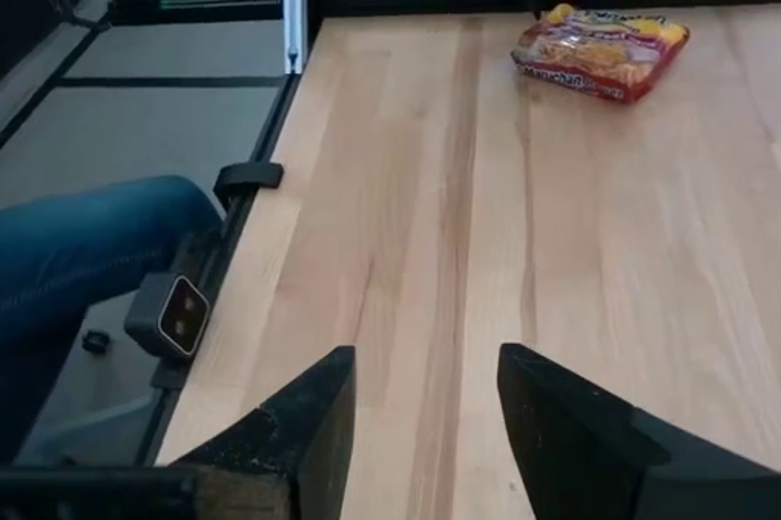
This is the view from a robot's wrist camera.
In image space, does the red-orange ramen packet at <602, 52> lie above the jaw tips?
yes

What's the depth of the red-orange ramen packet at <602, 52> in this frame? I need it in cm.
43.4 centimeters

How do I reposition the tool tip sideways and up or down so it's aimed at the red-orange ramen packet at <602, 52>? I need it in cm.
18.5 centimeters to the right, 8.9 centimeters up

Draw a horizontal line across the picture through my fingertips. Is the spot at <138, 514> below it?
yes

